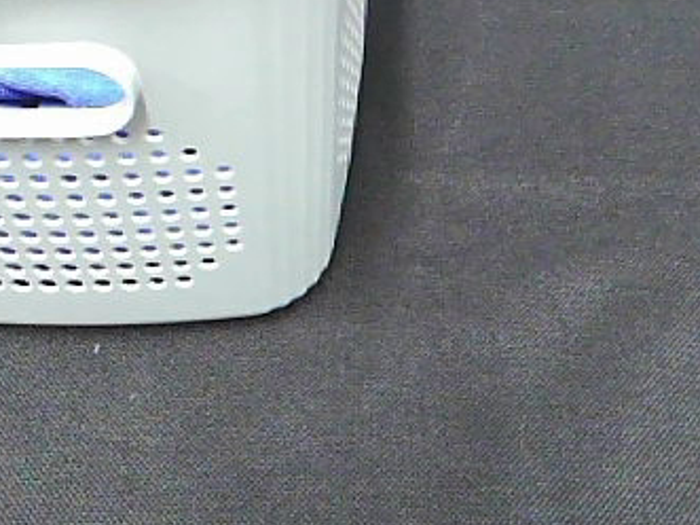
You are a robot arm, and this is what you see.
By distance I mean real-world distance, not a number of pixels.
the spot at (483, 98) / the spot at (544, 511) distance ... 0.214 meters
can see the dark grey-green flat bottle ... No
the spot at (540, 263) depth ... 0.447 meters
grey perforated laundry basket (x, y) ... (49, 197)
